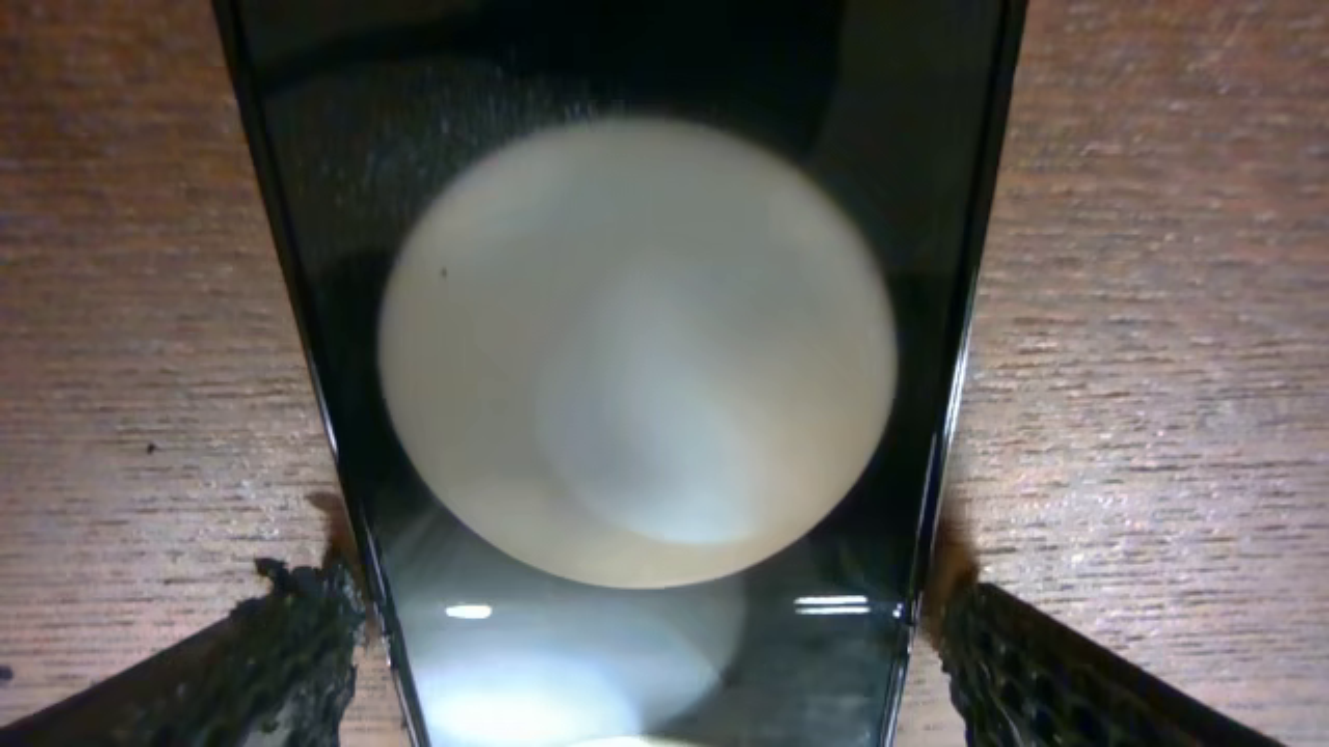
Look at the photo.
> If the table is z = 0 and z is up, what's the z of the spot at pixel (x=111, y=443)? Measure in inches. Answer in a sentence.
Measured up from the table, the spot at pixel (x=111, y=443) is at 0.0 inches.
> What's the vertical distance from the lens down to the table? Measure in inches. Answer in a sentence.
The camera is 3.1 inches above the table.
